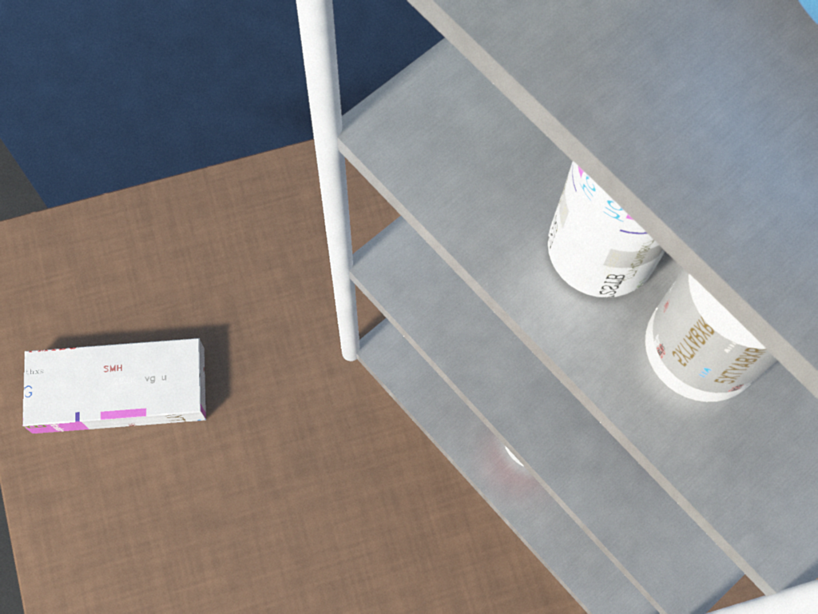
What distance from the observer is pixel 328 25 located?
1.556 ft

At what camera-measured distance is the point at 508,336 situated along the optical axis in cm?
72.4

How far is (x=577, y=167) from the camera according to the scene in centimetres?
46.0

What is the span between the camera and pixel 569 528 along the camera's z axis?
86.5cm

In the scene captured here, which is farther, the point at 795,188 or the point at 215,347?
the point at 215,347

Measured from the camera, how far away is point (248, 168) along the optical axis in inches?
38.52

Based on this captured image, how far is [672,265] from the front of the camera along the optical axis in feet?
1.789

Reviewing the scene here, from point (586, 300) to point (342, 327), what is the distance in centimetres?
33.5

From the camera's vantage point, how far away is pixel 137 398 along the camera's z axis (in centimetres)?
88.0

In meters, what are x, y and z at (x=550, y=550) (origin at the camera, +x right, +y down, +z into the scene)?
(0.108, 0.185, 0.860)

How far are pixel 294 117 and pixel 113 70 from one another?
0.279m

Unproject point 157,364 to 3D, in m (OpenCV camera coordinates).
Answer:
(-0.198, 0.045, 0.890)

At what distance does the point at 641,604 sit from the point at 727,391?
0.389 metres

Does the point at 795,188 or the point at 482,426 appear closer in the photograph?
the point at 795,188

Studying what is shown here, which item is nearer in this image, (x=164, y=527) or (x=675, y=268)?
(x=675, y=268)

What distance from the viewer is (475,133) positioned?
22.35 inches

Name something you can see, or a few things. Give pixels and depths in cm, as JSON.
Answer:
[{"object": "box", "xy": [114, 385], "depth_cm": 88.3}]

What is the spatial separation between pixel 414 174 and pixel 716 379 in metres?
0.177
